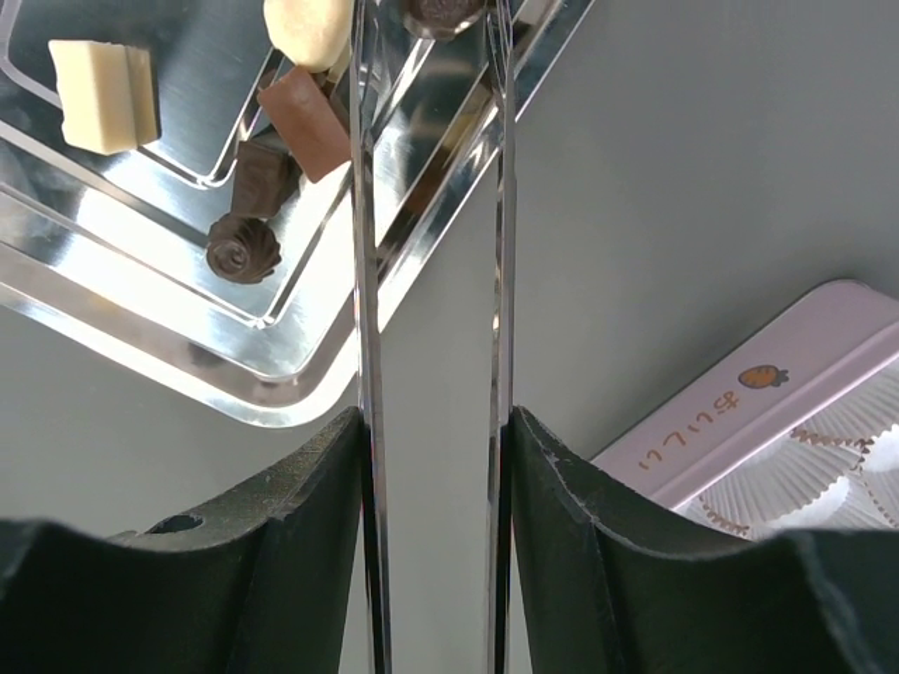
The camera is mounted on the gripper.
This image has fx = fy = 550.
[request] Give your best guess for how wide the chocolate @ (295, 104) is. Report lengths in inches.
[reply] 0.8 inches
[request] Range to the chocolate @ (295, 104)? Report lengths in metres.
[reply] 0.194 metres
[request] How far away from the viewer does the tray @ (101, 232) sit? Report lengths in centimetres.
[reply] 22.7 centimetres
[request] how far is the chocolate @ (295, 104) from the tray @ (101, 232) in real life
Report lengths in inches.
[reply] 4.1 inches
